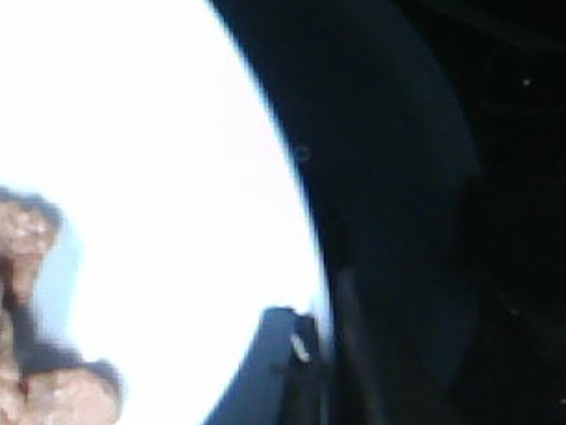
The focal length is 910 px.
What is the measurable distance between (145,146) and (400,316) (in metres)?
0.073

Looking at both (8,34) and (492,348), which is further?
(492,348)

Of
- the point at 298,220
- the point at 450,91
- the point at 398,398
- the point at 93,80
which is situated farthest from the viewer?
the point at 450,91

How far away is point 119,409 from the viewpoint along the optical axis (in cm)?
14.5

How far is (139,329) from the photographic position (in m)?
0.142

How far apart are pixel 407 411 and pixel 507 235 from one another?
95 millimetres

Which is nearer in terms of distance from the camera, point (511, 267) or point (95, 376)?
point (95, 376)

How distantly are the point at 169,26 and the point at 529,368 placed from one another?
10.0cm

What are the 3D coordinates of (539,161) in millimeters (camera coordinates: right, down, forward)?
(49, -10, 172)

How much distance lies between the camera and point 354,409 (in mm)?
90

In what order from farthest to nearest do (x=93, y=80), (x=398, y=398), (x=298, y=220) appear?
(x=93, y=80) > (x=298, y=220) > (x=398, y=398)

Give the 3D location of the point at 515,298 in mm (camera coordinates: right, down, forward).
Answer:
(45, 16, 177)

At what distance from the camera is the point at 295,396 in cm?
9.1

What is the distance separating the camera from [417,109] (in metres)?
0.178

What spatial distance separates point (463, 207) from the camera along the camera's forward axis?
0.178m

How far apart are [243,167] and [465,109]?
0.220ft

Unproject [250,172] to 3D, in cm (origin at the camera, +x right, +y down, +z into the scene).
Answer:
(-0.4, -0.5, 12.3)

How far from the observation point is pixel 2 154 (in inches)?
5.86

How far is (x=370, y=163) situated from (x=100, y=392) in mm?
70

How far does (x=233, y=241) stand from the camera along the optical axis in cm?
12.8

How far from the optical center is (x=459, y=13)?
0.566 ft

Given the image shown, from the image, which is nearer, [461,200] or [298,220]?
[298,220]

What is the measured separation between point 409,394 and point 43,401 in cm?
7.6
